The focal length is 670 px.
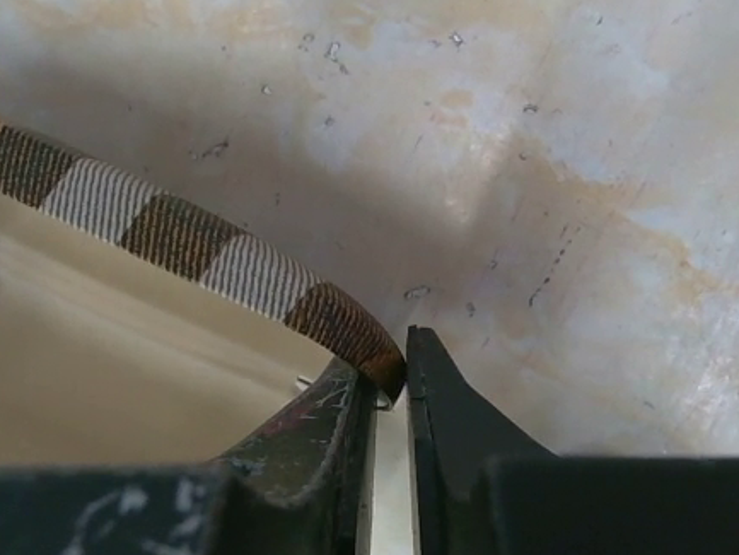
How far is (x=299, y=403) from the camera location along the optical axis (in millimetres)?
100

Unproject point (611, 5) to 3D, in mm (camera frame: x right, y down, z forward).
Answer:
(49, -55, 131)

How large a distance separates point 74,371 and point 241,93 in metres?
0.083

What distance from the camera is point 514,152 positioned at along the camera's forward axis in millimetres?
144

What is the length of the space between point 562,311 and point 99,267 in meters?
0.114

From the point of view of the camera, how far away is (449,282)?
156 mm

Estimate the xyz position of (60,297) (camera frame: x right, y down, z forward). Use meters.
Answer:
(-0.081, 0.005, 0.181)

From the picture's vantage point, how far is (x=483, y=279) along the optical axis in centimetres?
15.3

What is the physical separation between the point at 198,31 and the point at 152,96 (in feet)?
0.068

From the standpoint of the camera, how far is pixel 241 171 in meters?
0.166

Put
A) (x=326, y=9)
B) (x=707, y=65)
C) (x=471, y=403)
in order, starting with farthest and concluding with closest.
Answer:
(x=326, y=9), (x=707, y=65), (x=471, y=403)

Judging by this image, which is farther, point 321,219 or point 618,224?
point 321,219

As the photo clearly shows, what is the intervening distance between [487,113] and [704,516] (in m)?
0.122

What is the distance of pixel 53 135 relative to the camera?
181 mm

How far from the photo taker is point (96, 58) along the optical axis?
0.171 metres

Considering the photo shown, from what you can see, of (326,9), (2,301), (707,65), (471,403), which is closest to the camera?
(471,403)

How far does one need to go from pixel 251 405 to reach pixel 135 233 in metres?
0.068

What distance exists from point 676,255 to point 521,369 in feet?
0.142

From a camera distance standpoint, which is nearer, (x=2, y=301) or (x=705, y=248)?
(x=705, y=248)

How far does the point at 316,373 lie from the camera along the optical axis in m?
0.164

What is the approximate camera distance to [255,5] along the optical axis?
0.155 m

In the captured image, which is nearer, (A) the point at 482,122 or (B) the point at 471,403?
(B) the point at 471,403

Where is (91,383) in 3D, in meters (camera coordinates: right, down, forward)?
(-0.071, 0.027, 0.176)
